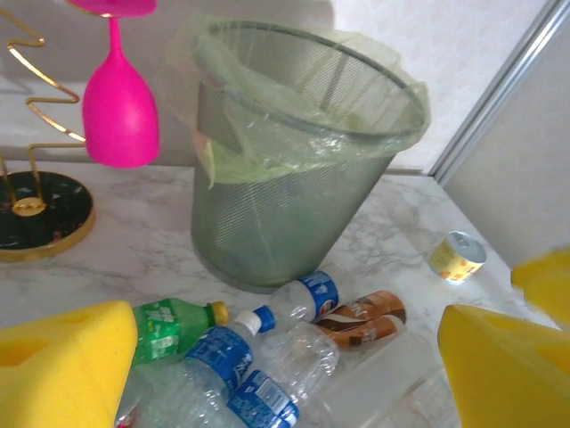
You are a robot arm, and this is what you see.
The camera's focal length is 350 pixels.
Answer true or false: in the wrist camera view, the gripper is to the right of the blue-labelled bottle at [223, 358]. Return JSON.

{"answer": "true"}

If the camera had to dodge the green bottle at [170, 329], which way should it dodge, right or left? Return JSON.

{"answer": "right"}

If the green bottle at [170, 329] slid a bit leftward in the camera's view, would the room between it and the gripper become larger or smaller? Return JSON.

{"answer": "larger"}

